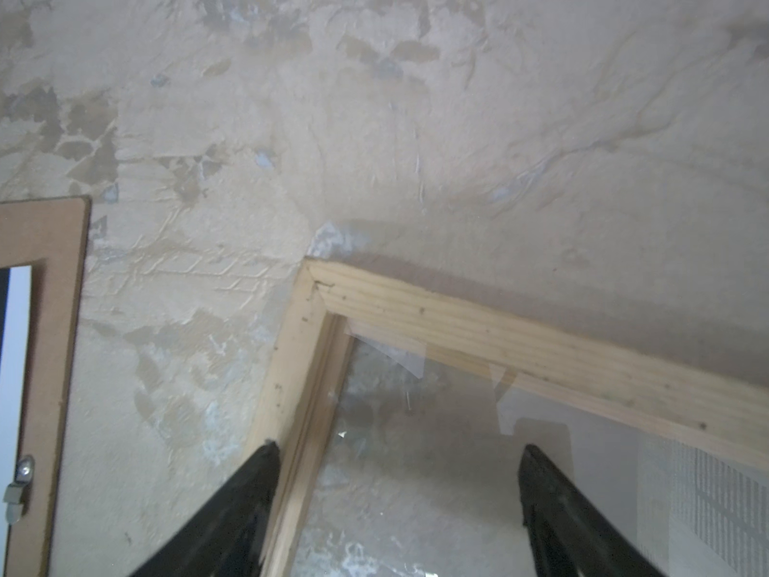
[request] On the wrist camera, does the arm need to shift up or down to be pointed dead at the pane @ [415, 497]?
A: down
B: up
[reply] A: down
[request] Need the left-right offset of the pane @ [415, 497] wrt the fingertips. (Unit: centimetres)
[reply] Right by 0.7 centimetres
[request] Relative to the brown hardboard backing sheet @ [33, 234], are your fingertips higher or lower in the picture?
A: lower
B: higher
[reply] A: lower
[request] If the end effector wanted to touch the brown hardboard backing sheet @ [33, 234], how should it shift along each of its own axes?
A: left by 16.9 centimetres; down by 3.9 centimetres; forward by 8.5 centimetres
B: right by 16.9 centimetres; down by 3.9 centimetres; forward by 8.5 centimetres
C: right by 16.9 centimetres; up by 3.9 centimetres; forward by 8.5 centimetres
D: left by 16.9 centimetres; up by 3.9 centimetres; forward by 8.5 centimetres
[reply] D: left by 16.9 centimetres; up by 3.9 centimetres; forward by 8.5 centimetres
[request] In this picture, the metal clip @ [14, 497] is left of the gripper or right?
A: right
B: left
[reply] B: left
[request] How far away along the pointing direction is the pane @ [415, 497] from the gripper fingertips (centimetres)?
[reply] 0.6 centimetres
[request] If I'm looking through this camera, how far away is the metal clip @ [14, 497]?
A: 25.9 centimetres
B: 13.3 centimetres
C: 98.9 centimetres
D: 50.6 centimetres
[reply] B: 13.3 centimetres
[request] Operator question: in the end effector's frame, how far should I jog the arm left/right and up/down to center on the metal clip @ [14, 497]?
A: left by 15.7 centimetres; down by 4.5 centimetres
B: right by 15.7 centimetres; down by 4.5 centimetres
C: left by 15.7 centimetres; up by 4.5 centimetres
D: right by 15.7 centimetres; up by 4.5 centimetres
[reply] A: left by 15.7 centimetres; down by 4.5 centimetres
